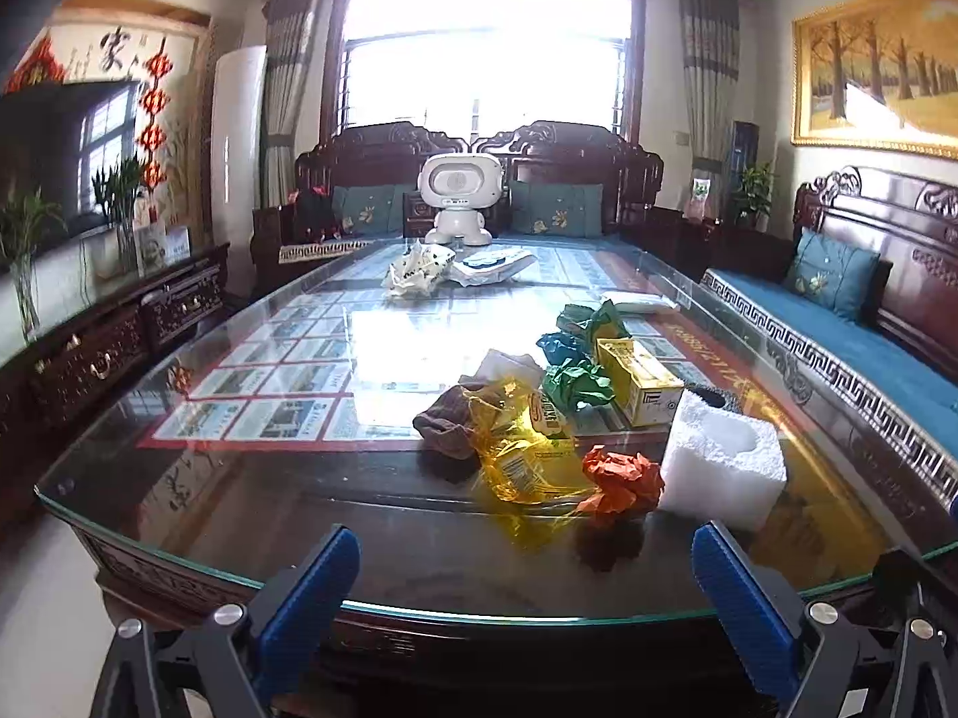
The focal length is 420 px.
To slip past the orange paper located at (x=630, y=483) without contact, should the gripper travel along the right or left part of the frame?
Left
Is a rightward sweep from the image centre the one that risks meeting the orange paper located at (x=630, y=483)?
Yes
If the yellow plastic wrapper drifted to the left in the image and the white foam block located at (x=723, y=465) didn't move, would the two get closer horizontally?
No
Suppose the white foam block located at (x=723, y=465) is pushed on its right side, camera view. Does it slide toward the yellow plastic wrapper?
Yes
